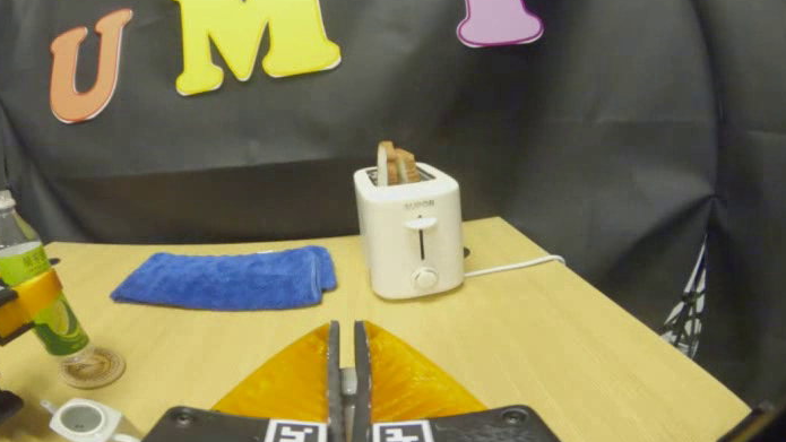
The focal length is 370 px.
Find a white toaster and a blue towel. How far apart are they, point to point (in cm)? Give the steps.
White toaster: at (409, 213), depth: about 39.8 cm
Blue towel: at (279, 280), depth: about 49.8 cm
Difference in the image plane: about 19.6 cm
Depth difference = 49.8 - 39.8 = 10.0 cm
Distance = sqrt(difference in the image plane^2 + depth difference^2) = sqrt(19.6^2 + 10.0^2) = 22.0 cm
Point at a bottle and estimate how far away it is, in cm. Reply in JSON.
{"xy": [62, 331], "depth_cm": 24.3}
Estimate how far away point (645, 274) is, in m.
0.515
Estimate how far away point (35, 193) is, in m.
0.812
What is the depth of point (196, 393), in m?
0.283
